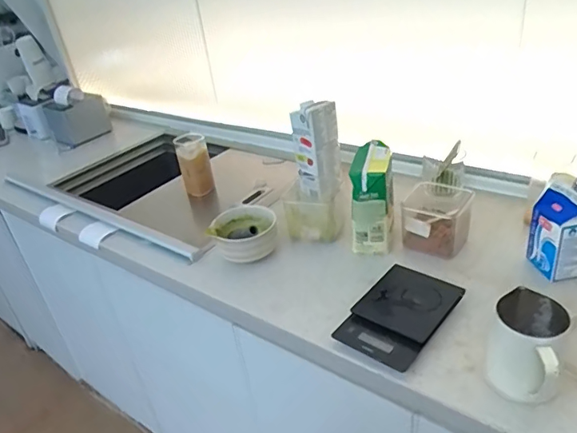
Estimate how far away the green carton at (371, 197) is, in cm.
89.2
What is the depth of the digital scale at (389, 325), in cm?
73.7
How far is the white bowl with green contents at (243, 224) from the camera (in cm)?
95.7
